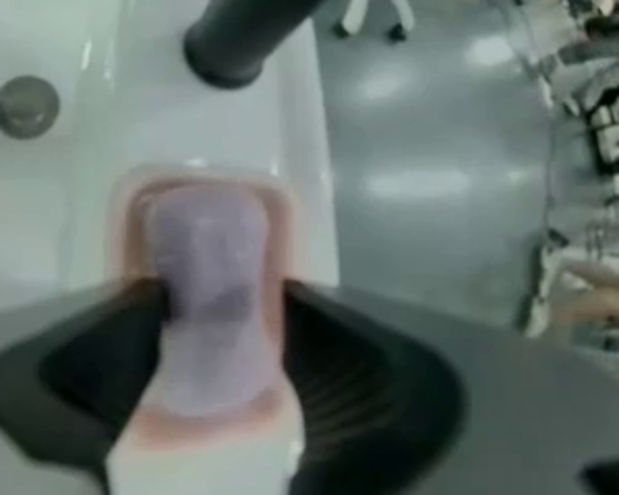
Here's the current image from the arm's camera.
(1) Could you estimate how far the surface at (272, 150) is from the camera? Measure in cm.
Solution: 16.7 cm
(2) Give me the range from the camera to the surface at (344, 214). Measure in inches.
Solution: 34.7 in
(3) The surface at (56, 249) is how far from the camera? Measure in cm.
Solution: 18.7 cm
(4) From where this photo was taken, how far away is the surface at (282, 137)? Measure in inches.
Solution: 6.7 in
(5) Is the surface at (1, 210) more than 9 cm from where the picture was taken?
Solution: Yes
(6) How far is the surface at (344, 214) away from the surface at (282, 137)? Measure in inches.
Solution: 28.4 in
